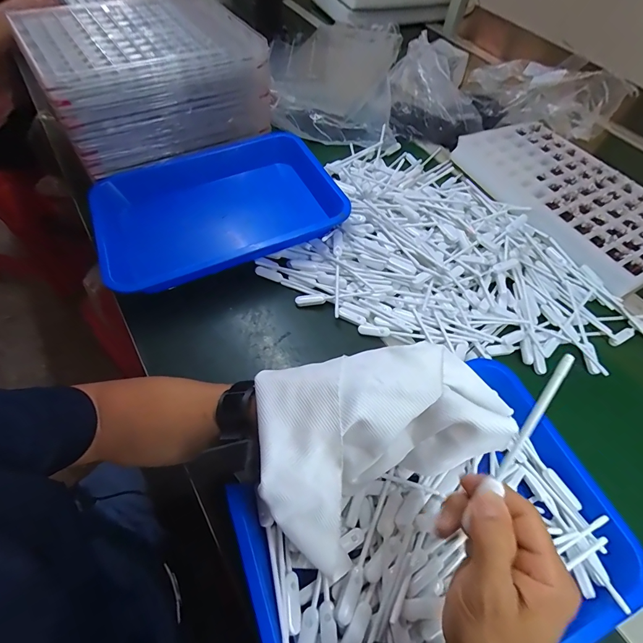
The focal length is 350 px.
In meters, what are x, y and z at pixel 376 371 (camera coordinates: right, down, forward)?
(0.050, 0.045, 0.313)

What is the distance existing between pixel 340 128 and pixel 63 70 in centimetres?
50.7

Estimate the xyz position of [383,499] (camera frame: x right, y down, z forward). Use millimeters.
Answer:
(65, 185, 364)

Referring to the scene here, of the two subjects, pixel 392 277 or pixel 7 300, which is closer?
pixel 392 277

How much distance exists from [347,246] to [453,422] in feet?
1.111

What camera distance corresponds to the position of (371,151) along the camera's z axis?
72.6cm

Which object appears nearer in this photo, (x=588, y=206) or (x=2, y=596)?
(x=2, y=596)

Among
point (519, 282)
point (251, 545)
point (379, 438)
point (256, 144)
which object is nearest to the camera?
point (379, 438)

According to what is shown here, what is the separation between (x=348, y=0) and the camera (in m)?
1.392

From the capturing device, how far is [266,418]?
309 mm

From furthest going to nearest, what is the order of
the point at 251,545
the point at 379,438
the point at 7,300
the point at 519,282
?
the point at 7,300 > the point at 519,282 > the point at 251,545 > the point at 379,438

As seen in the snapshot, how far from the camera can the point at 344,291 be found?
1.734ft

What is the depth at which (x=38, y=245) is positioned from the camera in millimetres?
1252

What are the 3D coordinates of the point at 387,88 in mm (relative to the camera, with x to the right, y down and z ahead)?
(163, -570, 856)

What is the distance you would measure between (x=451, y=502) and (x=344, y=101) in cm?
92.3

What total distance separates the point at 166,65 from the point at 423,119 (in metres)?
0.529

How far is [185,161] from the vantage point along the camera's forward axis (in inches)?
23.86

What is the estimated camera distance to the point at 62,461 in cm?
30.8

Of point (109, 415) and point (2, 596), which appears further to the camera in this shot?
point (109, 415)

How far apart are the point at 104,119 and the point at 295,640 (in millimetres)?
686

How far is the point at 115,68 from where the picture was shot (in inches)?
19.70

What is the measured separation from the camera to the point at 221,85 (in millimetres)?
596

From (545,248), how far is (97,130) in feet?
2.501
